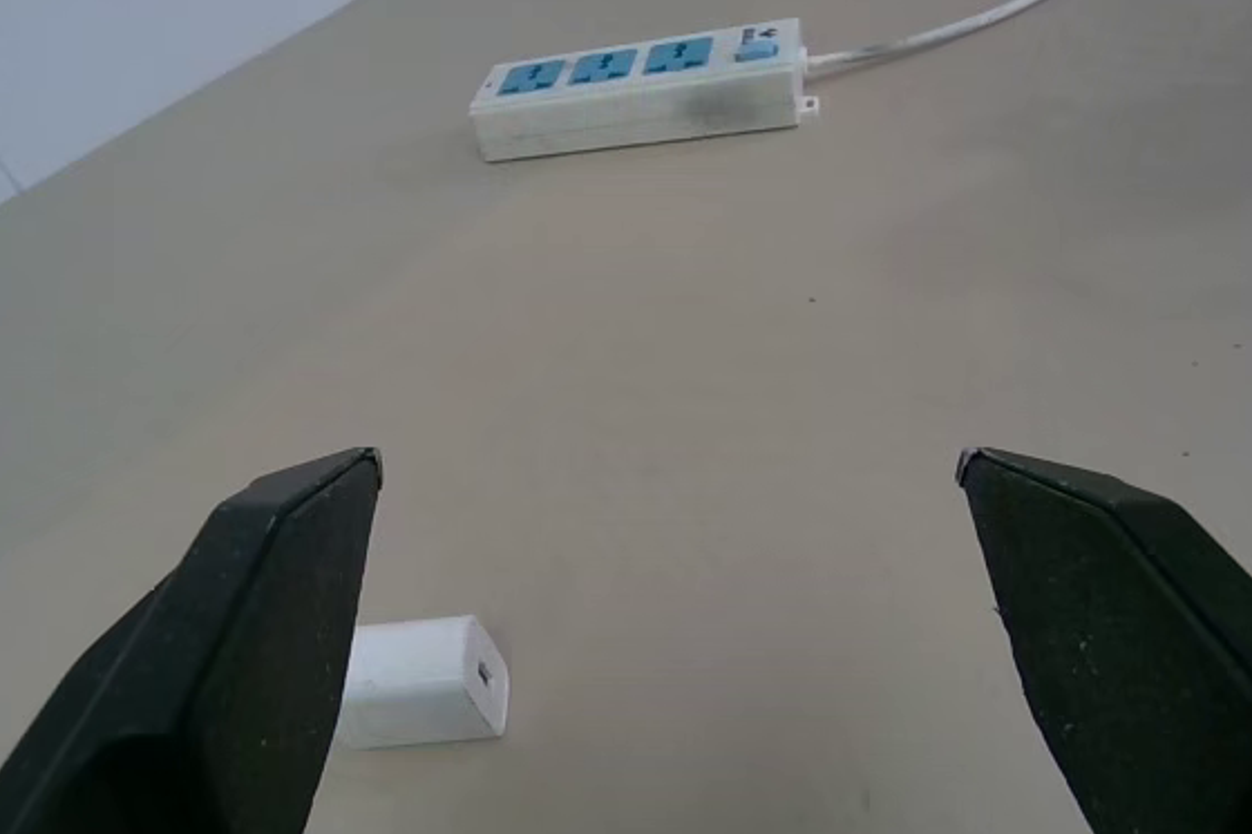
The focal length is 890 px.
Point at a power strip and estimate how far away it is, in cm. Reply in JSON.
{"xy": [721, 81], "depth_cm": 39.3}
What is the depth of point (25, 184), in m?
0.56
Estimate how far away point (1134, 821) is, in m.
0.07
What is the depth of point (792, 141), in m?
0.40
